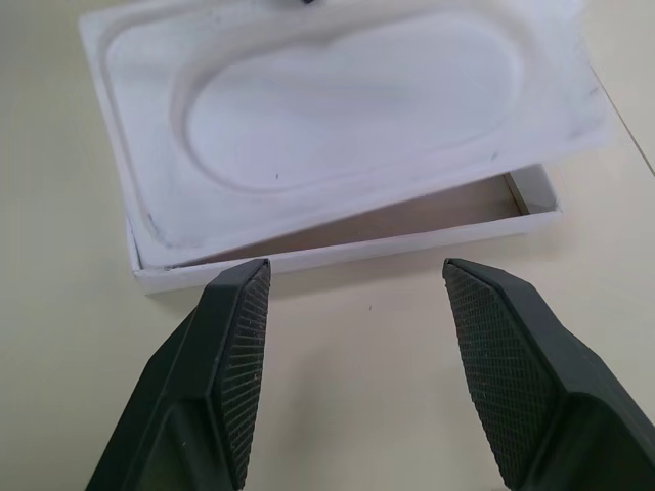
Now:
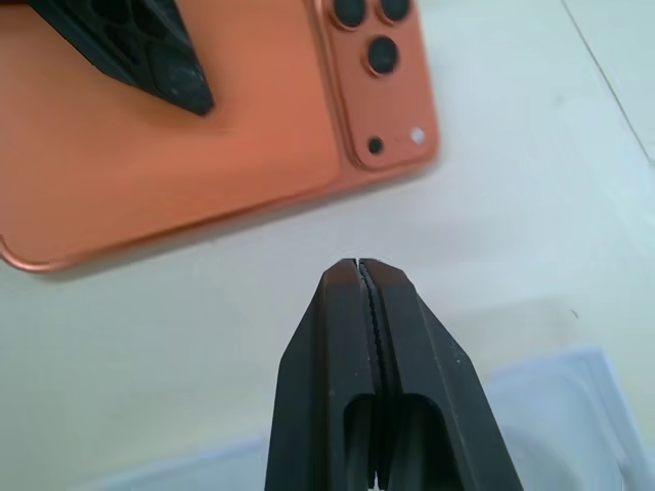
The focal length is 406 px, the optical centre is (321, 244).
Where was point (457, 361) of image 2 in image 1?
on the gripper
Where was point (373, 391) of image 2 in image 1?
on the gripper
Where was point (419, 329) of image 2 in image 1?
on the gripper
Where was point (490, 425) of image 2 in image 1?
on the gripper
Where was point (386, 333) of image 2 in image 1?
on the gripper
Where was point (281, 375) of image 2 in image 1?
on the gripper
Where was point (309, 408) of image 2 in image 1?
on the gripper
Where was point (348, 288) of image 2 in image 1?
on the gripper
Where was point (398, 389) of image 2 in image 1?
on the gripper
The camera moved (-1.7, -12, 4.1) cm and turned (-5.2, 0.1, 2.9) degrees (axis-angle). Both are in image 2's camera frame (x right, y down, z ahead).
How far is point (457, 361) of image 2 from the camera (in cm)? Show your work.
In image 1: it moves with the camera, so can't triangulate
Estimated depth: about 6.7 cm
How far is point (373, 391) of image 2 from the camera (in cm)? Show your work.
In image 1: it moves with the camera, so can't triangulate
Estimated depth: about 5.8 cm
